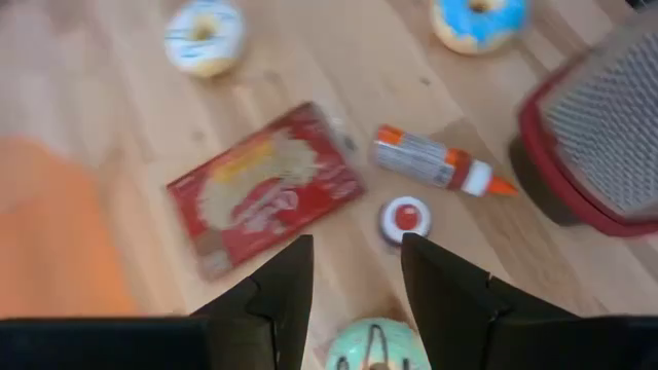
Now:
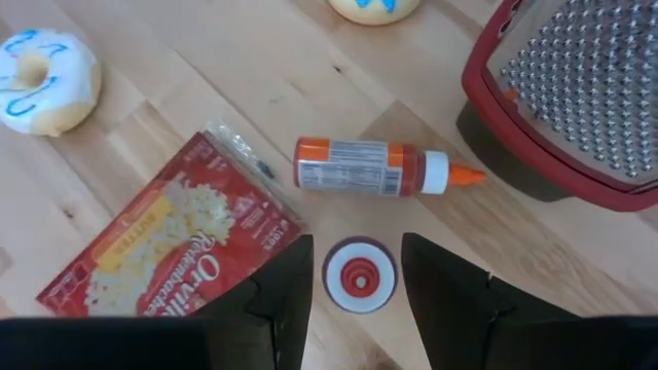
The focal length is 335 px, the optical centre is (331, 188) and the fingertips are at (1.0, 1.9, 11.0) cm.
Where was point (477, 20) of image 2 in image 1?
[548, 68]
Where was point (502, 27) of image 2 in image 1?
[558, 79]
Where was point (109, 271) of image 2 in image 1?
[219, 182]
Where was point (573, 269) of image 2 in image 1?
[568, 286]
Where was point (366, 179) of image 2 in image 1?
[425, 168]
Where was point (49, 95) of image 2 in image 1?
[212, 48]
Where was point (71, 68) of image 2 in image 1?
[231, 33]
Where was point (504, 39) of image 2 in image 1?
[553, 88]
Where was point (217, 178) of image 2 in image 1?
[311, 138]
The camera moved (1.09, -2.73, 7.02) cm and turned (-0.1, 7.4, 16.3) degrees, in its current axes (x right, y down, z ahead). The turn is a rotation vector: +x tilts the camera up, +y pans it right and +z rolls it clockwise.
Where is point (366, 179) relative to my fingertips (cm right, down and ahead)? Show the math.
Match in image 1: (425, 168)
Lens distortion: small
Corrected for the turn = (425, 168) rotated by (0.1, -7.4, -16.3) degrees = (371, 149)
Disparity in y = 149 - 179 = -30 px
Pixels from centre = 149 - 188 = -39 px
Depth = (focal length · move down - pixels from centre · move ahead) / disparity = (335 · (-2.73) - (-39) · 7.02) / (-30) = (-914.55 - (-273.78)) / (-30) = -640.77 / (-30) = 21.4 cm
Right of the camera = (x - centre x) · depth / focal length = (366 - 331) · 21.4 / 335 = 2.2 cm
Down from the camera = (y - centre y) · depth / focal length = (179 - 188) · 21.4 / 335 = -0.6 cm
Offset = (right, down, depth) - fingertips = (2.2, -0.6, 21.4) - (1.0, 1.9, 11.0) = (1.2, -2.5, 10.4) cm
Between the fingers? no
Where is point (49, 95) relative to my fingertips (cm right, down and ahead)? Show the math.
Match in image 1: (212, 48)
Lens distortion: small
Corrected for the turn = (212, 48) rotated by (0.1, -7.4, -16.3) degrees = (123, 86)
Disparity in x = 123 - 49 = 74 px
Pixels from centre = 123 - 331 = -208 px
Depth = (focal length · move right - pixels from centre · move ahead) / disparity = (335 · 1.09 - (-208) · 7.02) / 74 = (365.15 - (-1460.16)) / 74 = 1825.31 / 74 = 24.7 cm
Right of the camera ≈ -21.1 cm
Down from the camera ≈ -7.0 cm
Offset = (right, down, depth) - fingertips = (-21.1, -7.0, 24.7) - (1.0, 1.9, 11.0) = (-22.1, -8.9, 13.7) cm
Between the fingers? no
